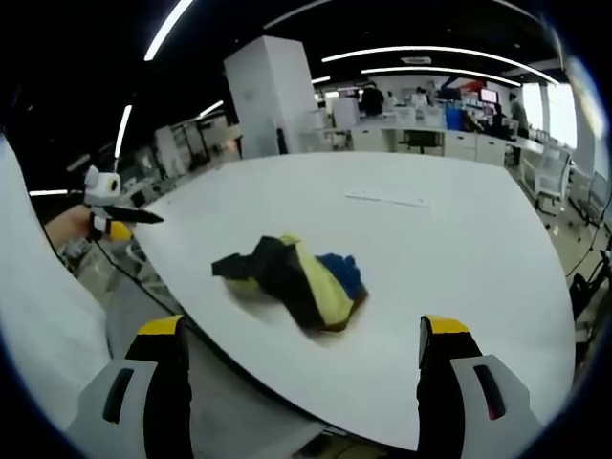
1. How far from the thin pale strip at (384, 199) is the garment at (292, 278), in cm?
41.8
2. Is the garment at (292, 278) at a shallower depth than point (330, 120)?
yes
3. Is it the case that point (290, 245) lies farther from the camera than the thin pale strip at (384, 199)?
no
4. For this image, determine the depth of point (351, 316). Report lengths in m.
0.309
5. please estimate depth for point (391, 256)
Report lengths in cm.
39.8
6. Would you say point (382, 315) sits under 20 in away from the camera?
yes
